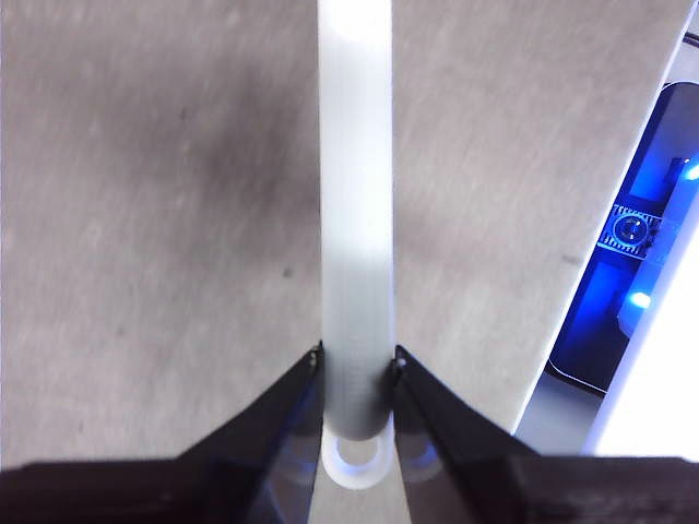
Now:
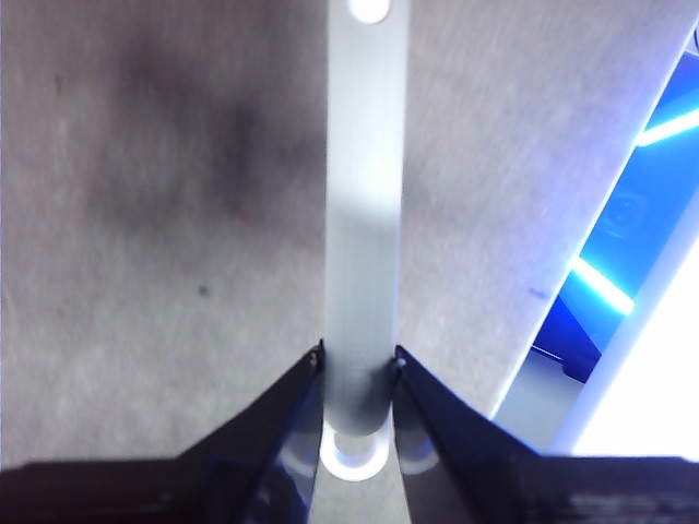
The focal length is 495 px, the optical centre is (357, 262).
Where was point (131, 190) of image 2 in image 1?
[228, 194]
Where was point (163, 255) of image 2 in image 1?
[251, 245]
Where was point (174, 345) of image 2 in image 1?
[258, 320]
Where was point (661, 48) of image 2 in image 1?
[657, 46]
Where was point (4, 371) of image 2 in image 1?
[121, 349]
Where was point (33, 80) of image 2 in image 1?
[157, 115]
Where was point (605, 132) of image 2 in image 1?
[616, 118]
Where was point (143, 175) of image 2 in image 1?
[238, 181]
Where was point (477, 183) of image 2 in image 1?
[509, 168]
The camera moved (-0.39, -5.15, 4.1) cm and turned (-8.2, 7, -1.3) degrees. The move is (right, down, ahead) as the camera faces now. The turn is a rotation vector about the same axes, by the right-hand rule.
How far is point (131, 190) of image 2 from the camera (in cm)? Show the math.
Match in image 1: (228, 194)
Lens distortion: small
Without the rotation = (228, 194) rotated by (8.2, -7, 1.3) degrees = (158, 111)
Shift in y = 111 − 190 = -79 px
Pixels from centre = 111 − 262 = -151 px
Depth = (focal length × move down − pixels from centre × move ahead) / shift = (495 × (-5.15) − (-151) × 4.1) / (-79) = (-2549.25 − (-619.1)) / (-79) = -1930.15 / (-79) = 24.4 cm
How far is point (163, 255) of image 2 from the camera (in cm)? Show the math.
Match in image 1: (251, 245)
Lens distortion: small
Without the rotation = (251, 245) rotated by (8.2, -7, 1.3) degrees = (185, 168)
Shift in y = 168 − 255 = -87 px
Pixels from centre = 168 − 262 = -94 px
Depth = (focal length × move down − pixels from centre × move ahead) / shift = (495 × (-5.15) − (-94) × 4.1) / (-87) = (-2549.25 − (-385.4)) / (-87) = -2163.85 / (-87) = 24.9 cm
